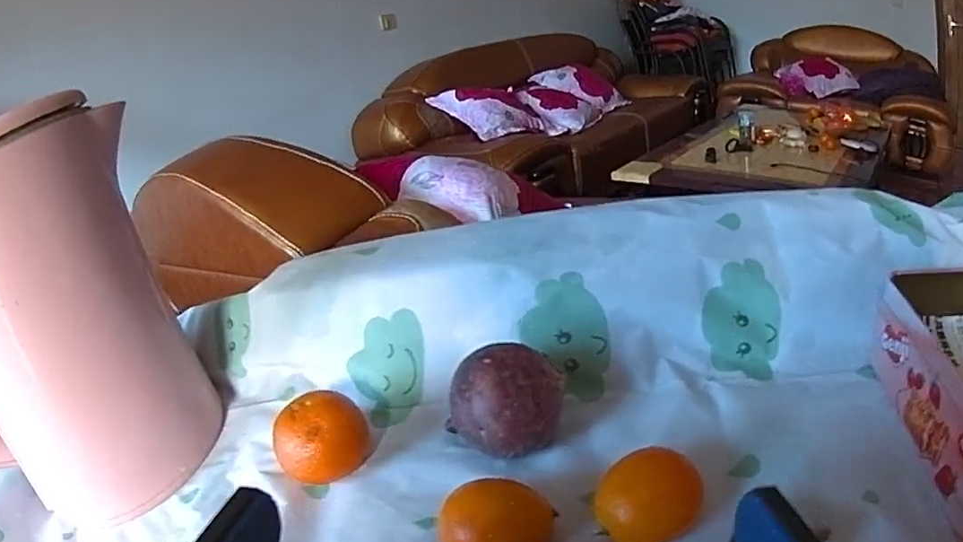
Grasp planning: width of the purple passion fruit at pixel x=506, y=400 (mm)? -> 48 millimetres
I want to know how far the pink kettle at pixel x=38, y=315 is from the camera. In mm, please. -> 186 millimetres
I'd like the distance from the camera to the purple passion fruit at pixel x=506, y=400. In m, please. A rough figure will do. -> 0.22 metres
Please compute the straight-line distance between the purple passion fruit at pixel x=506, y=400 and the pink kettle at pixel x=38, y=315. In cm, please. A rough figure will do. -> 22 centimetres
